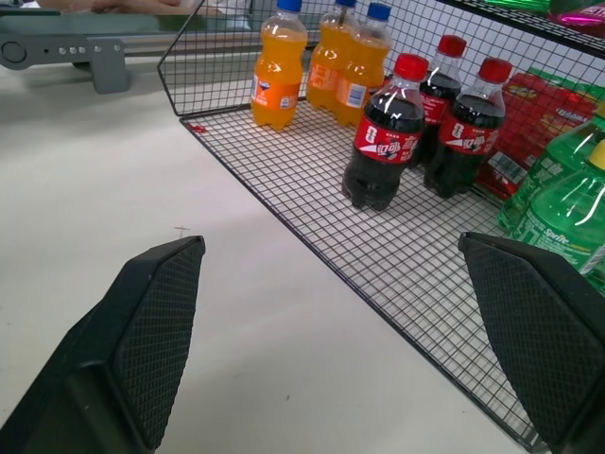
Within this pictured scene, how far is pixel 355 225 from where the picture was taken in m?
0.39

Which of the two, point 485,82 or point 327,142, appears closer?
point 485,82

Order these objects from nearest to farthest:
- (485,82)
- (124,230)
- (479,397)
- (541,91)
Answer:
(479,397) < (124,230) < (485,82) < (541,91)

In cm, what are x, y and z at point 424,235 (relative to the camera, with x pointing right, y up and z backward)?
(13.9, -1.1, -40.3)

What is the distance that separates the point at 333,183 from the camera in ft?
1.45

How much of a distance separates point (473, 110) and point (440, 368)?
267mm

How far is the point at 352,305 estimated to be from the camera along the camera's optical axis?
1.020ft

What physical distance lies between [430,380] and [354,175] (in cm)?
20.8

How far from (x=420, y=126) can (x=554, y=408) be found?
0.33m

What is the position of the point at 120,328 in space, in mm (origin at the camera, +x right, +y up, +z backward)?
(-29, -17, -61)

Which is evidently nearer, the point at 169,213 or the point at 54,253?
the point at 54,253

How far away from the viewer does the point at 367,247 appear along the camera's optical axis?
1.215ft

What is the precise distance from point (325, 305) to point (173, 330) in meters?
0.24

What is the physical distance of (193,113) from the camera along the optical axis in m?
0.50

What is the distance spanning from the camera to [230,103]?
0.54m

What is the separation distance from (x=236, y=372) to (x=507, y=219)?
341mm

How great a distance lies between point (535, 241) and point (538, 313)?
0.854 ft

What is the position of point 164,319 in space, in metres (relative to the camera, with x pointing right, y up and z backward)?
(-0.026, -0.019, -0.074)

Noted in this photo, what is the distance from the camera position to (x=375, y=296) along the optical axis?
32.3cm

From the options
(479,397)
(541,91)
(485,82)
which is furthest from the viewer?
(541,91)

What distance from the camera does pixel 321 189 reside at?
429 millimetres

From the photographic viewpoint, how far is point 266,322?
0.28 m
